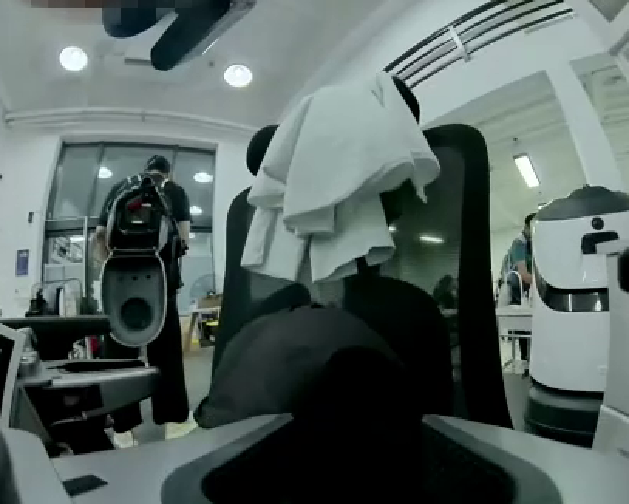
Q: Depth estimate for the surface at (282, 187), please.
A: In camera coordinates, the surface at (282, 187) has a depth of 36.1 cm.
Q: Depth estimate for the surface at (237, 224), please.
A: In camera coordinates, the surface at (237, 224) has a depth of 49.9 cm.
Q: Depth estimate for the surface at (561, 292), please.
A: In camera coordinates, the surface at (561, 292) has a depth of 58.0 cm.
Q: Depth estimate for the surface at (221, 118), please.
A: In camera coordinates, the surface at (221, 118) has a depth of 471.4 cm.
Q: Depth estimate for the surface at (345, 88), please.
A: In camera coordinates, the surface at (345, 88) has a depth of 35.8 cm.
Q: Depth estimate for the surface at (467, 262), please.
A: In camera coordinates, the surface at (467, 262) has a depth of 24.8 cm.
